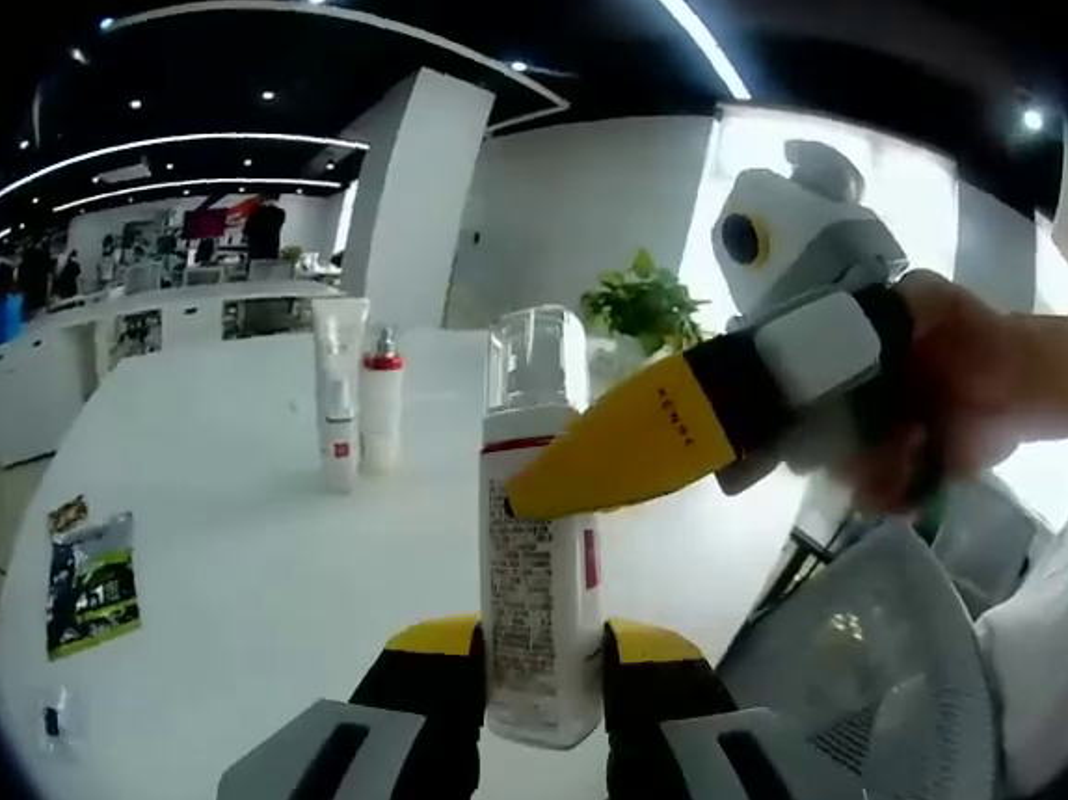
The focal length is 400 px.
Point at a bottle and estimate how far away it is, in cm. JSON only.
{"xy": [538, 570], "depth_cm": 8.8}
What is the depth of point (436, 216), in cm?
243.6
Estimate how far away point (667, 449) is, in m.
0.075
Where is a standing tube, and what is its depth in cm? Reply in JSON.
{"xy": [337, 393], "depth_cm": 32.3}
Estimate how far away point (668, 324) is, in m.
1.012
